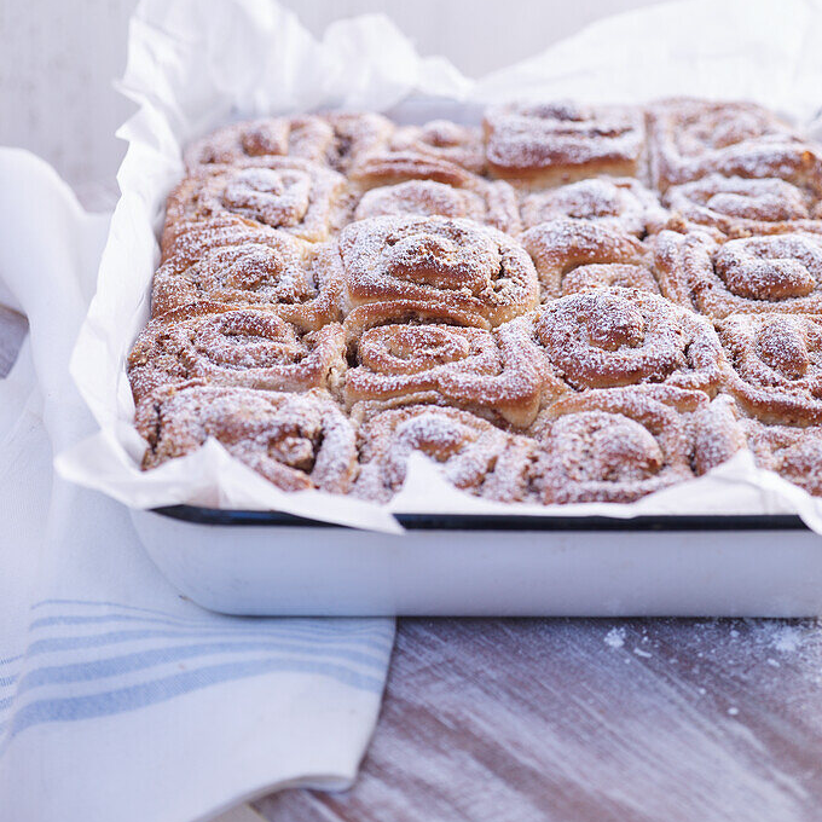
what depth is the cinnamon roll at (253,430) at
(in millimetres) Approx. 744 millimetres
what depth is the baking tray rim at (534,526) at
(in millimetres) Approx. 692 millimetres
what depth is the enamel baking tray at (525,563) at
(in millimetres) Approx. 714 millimetres
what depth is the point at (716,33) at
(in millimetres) Approx. 1063 millimetres
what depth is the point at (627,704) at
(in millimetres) Approx. 713 millimetres
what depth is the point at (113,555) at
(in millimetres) Approx. 769 millimetres
